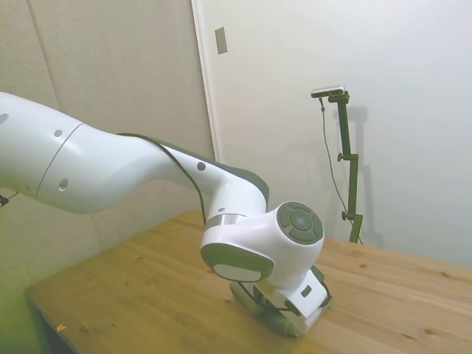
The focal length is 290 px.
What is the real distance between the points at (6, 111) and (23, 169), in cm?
6.4
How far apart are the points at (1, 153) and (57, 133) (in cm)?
5.6
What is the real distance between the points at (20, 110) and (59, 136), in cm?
4.8
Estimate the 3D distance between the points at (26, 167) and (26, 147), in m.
0.021
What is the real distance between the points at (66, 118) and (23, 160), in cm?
6.9
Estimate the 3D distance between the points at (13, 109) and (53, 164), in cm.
6.9
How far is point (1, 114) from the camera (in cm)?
30.6
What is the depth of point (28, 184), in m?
0.320
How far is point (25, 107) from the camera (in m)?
0.323
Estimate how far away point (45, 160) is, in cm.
31.4
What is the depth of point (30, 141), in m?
0.309
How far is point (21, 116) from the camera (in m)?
0.314
